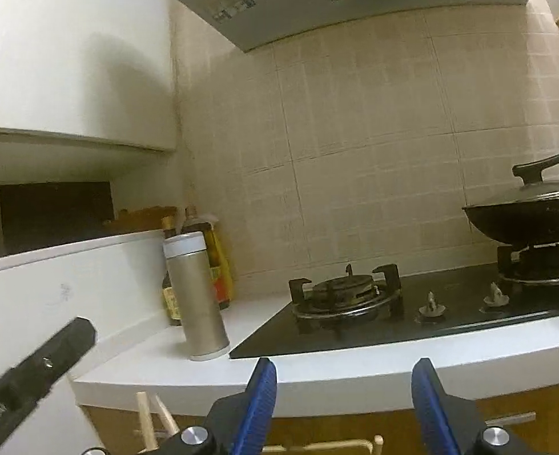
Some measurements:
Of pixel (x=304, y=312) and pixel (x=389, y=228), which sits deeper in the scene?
Pixel (x=389, y=228).

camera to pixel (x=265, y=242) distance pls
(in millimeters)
~1032 mm.

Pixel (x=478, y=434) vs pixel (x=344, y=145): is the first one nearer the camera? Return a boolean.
True

